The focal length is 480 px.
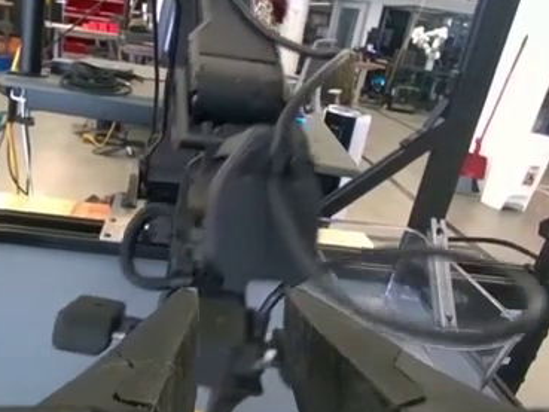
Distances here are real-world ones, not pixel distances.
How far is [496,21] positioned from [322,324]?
2.057 feet

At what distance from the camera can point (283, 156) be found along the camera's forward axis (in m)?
0.24

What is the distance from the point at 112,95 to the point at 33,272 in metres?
0.51

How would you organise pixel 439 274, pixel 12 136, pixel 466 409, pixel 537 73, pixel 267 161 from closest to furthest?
pixel 466 409 → pixel 267 161 → pixel 439 274 → pixel 12 136 → pixel 537 73

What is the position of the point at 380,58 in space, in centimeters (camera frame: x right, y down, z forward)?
(95.8, -137.7, 477.2)

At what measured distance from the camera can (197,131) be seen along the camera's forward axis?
29.4 cm

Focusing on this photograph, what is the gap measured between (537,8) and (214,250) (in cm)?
406.3

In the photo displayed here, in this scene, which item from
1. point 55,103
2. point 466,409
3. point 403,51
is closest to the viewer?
point 466,409

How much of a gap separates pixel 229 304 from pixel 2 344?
300mm

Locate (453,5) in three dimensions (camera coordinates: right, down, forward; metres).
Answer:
(1.536, -1.764, 4.583)

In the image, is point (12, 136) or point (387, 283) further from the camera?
point (12, 136)

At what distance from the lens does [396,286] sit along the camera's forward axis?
0.67m

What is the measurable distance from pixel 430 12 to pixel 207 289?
4.92m

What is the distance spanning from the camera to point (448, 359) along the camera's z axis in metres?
0.48

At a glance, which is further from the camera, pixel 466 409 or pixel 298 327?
pixel 298 327

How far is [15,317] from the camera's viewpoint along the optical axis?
458 millimetres

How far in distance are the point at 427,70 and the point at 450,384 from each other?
16.347 ft

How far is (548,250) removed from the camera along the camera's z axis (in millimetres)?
782

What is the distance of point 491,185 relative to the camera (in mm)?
4125

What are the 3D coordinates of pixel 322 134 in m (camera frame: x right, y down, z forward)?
(0.116, -0.184, 1.291)

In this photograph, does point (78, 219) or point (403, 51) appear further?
point (403, 51)

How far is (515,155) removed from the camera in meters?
4.00

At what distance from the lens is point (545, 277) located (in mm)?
775
